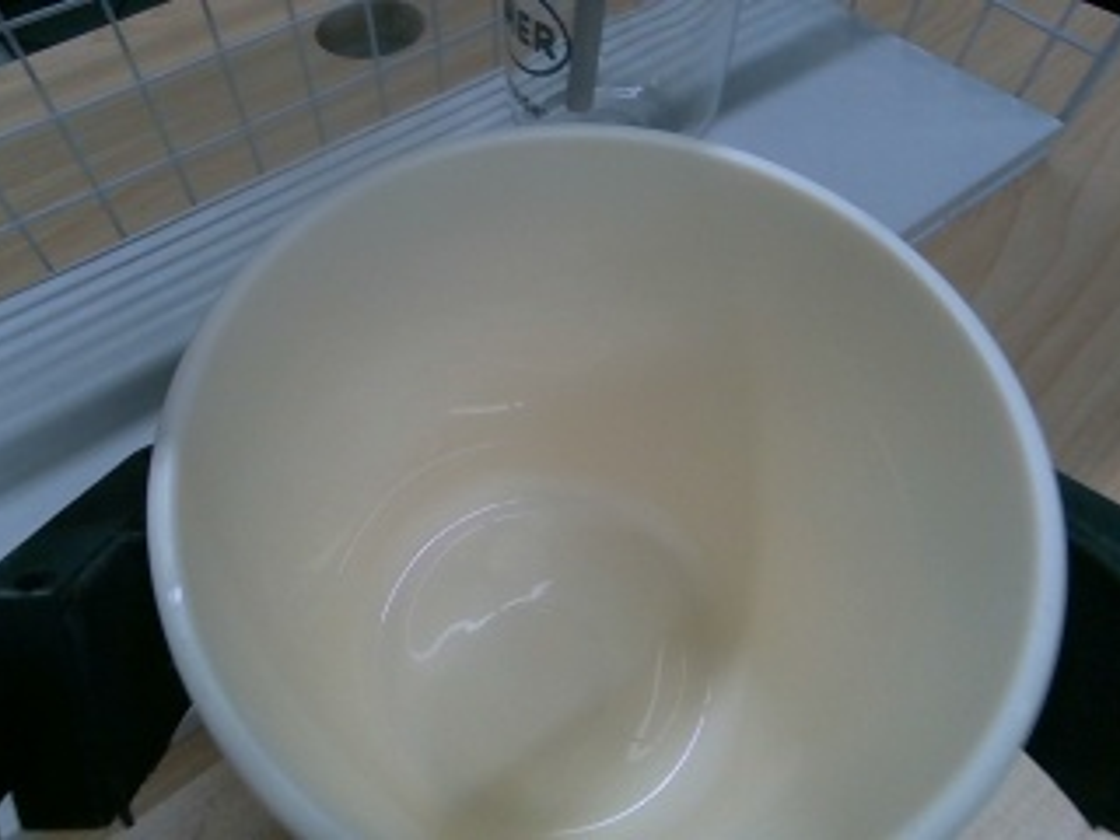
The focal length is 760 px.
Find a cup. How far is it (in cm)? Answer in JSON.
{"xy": [589, 509], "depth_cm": 13.8}
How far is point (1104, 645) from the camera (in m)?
0.065
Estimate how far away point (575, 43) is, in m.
0.212
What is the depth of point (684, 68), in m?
0.221
